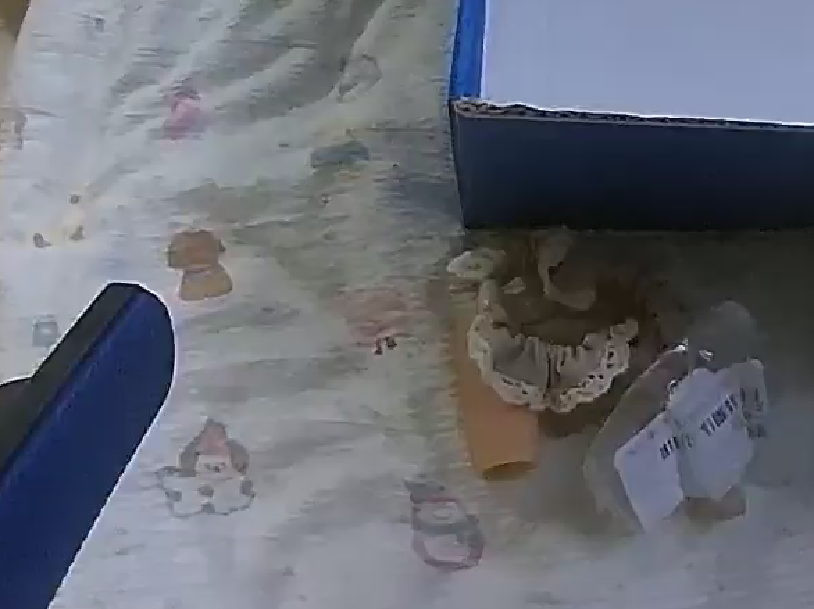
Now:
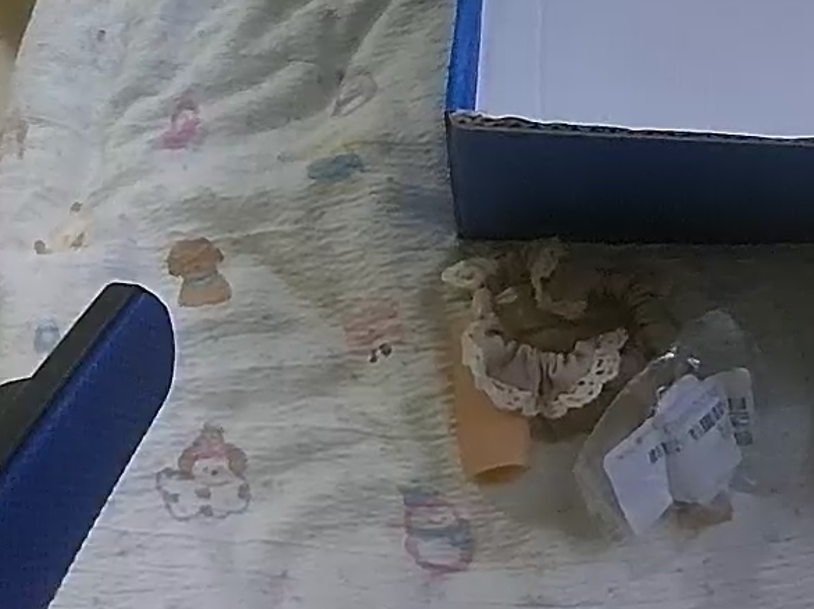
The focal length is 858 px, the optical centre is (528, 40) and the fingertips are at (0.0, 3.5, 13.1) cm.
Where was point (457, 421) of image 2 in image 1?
[463, 415]
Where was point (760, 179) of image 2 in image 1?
[773, 167]
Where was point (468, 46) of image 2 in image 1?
[473, 31]
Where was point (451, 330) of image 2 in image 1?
[456, 322]
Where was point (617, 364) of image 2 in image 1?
[627, 356]
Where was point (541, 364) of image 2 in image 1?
[548, 357]
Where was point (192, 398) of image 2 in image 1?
[193, 393]
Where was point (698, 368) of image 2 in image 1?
[710, 360]
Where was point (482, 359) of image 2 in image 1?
[488, 353]
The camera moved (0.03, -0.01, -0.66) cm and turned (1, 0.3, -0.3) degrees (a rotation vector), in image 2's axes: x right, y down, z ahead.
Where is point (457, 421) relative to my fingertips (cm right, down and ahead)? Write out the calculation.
In image 1: (463, 415)
Lens distortion: too large to triangulate
Estimated depth ≈ 23.3 cm
Right of the camera ≈ -2.1 cm
Down from the camera ≈ 11.1 cm
From the fingertips = (right, down, depth) - fingertips = (-2.1, 11.1, 23.3) - (0.0, 3.5, 13.1) = (-2.1, 7.6, 10.2) cm
Would the fingertips close on that exact spot? no
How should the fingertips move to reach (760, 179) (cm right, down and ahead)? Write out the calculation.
In image 1: (773, 167)
Lens distortion: small
Without the rotation = (773, 167) rotated by (-1, -0.3, 0.3) degrees = (768, 183)
Shift in x = 768 - 760 = 8 px, too small to triangulate
Estimated depth ≈ 21.3 cm
Right of the camera ≈ 6.0 cm
Down from the camera ≈ 3.6 cm
From the fingertips = (right, down, depth) - fingertips = (6.0, 3.6, 21.3) - (0.0, 3.5, 13.1) = (6.0, 0.1, 8.2) cm
Would the fingertips close on that exact spot? no
